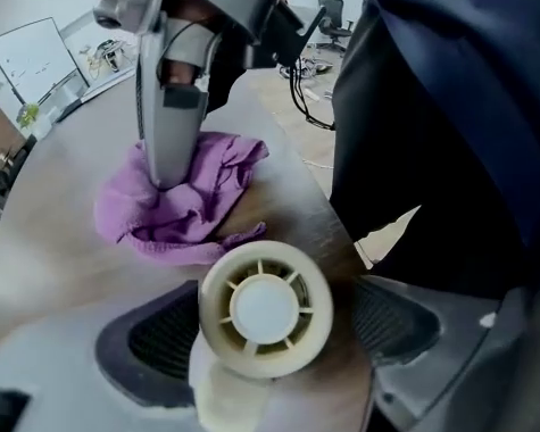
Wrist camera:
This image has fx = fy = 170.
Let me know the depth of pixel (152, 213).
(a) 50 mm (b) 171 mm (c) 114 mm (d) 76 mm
(c) 114 mm
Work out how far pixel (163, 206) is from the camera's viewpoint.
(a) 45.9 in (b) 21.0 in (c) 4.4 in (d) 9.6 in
(c) 4.4 in
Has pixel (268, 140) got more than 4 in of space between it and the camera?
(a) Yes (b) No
(a) Yes
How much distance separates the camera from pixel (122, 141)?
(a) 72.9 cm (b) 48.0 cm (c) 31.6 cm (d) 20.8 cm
(d) 20.8 cm
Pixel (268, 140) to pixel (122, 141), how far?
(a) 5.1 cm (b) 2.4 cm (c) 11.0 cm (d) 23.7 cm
(d) 23.7 cm
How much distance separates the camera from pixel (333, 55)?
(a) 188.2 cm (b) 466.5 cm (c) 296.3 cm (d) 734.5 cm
(a) 188.2 cm
